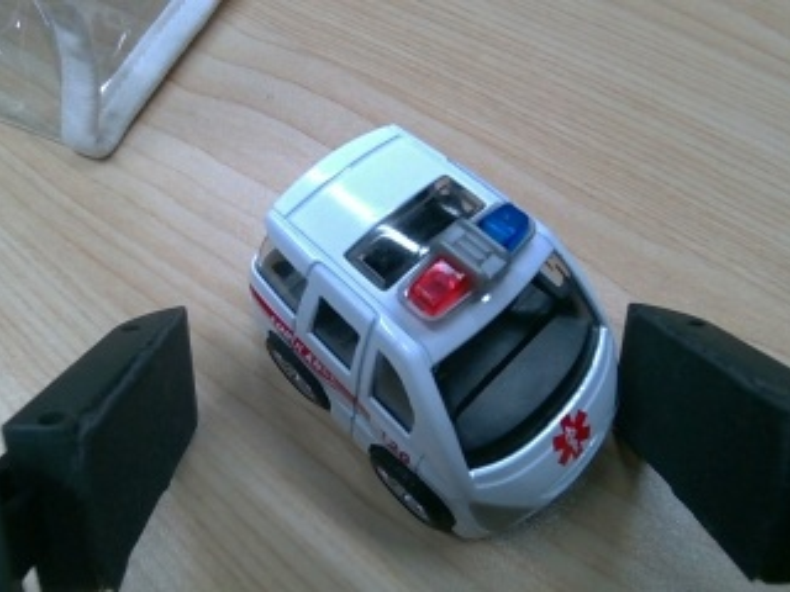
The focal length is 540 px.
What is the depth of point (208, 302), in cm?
11.3
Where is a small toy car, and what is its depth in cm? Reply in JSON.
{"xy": [438, 334], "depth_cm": 6.8}
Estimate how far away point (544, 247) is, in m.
0.075
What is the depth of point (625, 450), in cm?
9.8
